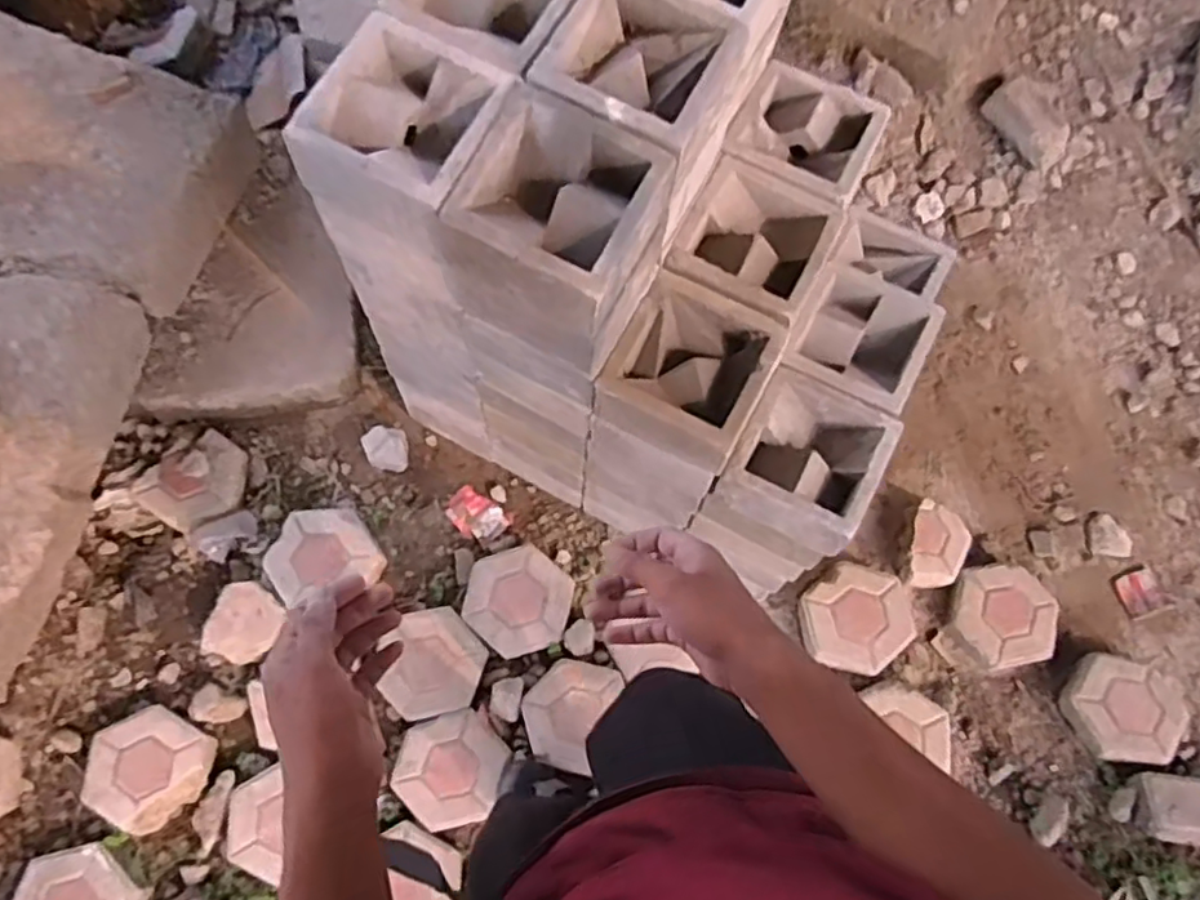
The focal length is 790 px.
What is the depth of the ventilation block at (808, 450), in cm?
115.4
